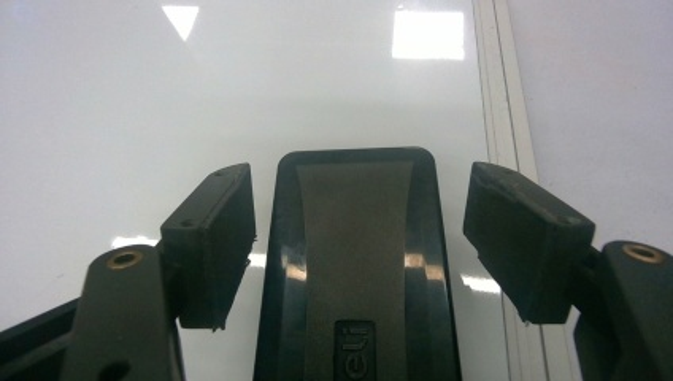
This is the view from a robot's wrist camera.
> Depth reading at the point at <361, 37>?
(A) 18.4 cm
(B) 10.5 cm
A
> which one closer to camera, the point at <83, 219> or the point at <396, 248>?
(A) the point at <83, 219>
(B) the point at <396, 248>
B
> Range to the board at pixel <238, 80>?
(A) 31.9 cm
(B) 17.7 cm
B
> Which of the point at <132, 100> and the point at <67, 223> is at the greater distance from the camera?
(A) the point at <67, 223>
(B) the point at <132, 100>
B
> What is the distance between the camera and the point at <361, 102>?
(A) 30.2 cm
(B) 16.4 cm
B
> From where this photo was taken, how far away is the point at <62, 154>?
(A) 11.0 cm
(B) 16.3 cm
B
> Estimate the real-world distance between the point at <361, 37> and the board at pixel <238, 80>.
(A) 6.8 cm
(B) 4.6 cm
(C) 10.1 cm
A
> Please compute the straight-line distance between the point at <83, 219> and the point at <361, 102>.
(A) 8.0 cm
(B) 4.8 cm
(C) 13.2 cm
C
